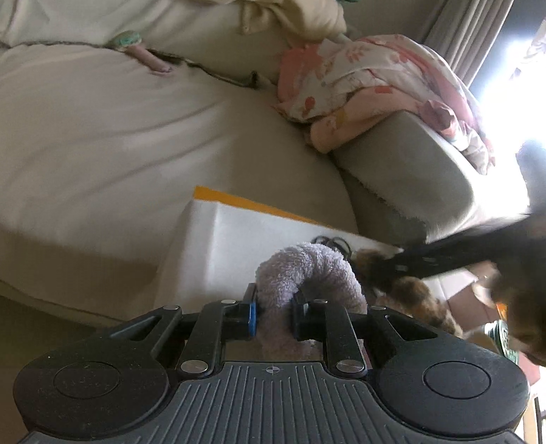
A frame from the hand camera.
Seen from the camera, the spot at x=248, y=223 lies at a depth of 228 millimetres.
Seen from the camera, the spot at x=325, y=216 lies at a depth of 410 millimetres.
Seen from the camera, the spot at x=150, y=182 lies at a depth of 297 millimetres.
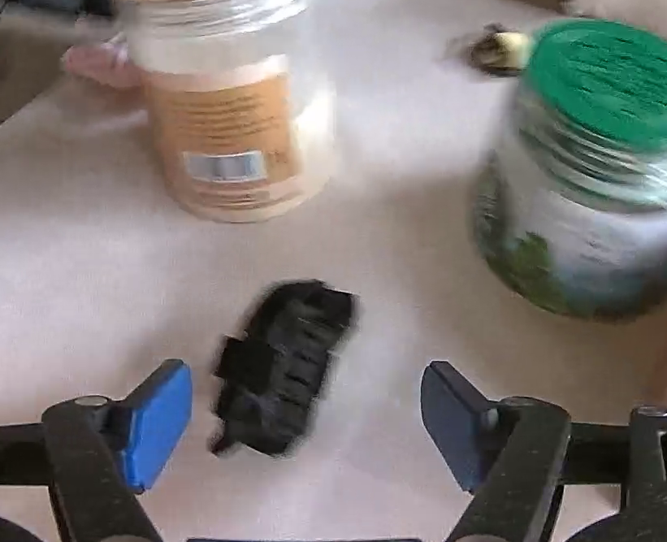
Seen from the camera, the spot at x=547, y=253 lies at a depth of 183 millimetres.
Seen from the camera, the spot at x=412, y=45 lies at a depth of 320 millimetres.
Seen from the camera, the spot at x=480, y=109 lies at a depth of 283 millimetres.
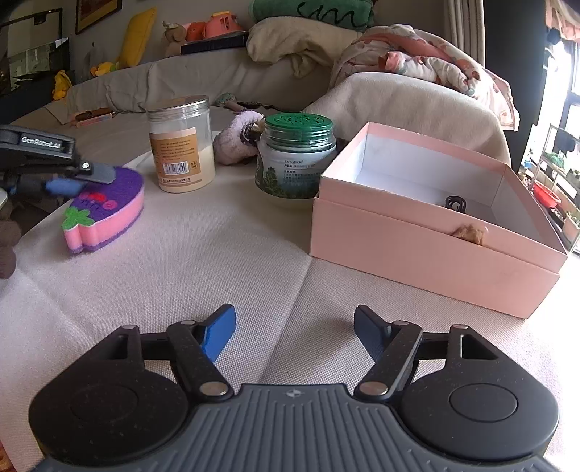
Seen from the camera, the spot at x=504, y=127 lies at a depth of 463 millimetres.
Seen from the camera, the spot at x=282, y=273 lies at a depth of 197 millimetres.
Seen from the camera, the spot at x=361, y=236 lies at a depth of 183 millimetres.
